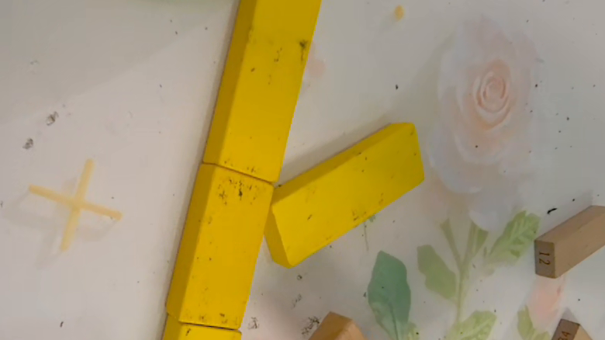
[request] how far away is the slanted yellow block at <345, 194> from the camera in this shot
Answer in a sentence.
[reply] Relative to the camera, the slanted yellow block at <345, 194> sits at a depth of 9.4in.
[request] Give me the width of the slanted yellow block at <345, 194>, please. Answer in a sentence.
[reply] The span of the slanted yellow block at <345, 194> from edge to edge is 1.3in.
